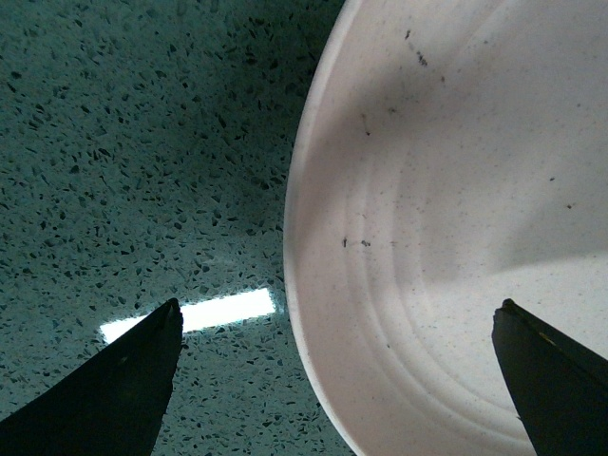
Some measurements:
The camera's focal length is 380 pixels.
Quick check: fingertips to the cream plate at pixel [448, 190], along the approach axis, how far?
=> 2.6 cm along the approach axis.
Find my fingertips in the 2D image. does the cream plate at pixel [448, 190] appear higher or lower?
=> The cream plate at pixel [448, 190] is higher in the 2D image.
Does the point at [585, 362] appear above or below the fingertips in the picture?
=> In the picture, the point at [585, 362] is below the fingertips.
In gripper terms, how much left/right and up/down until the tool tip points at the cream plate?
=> Go 3.4 cm to the right and 2.4 cm up.
